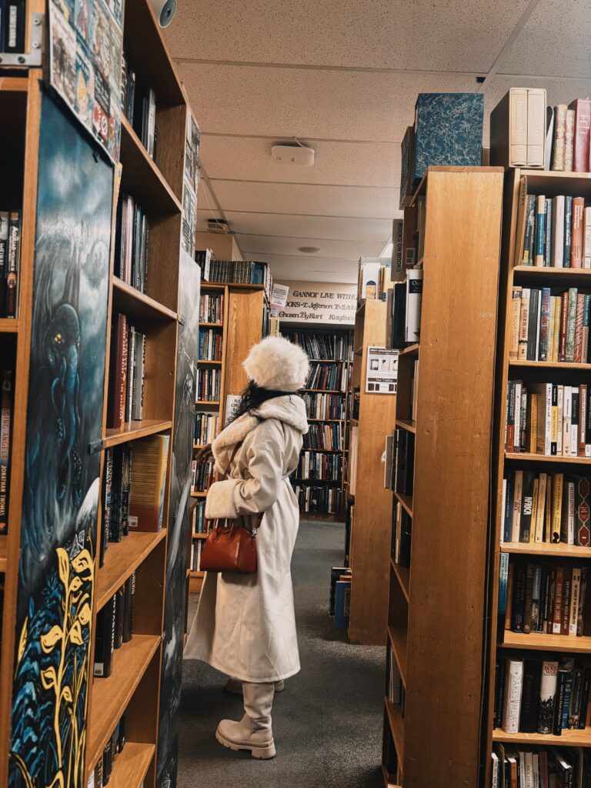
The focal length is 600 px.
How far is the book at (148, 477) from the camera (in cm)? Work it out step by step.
Opposite edges: (151, 437), (147, 532)
Physical size ~ 25.0 cm
Apparent size = sqrt((151 - 147)**2 + (532 - 437)**2) = 95 px
Distance = focal length * physical size / apparent size = 600 * 25.0 / 95 = 157.9 cm
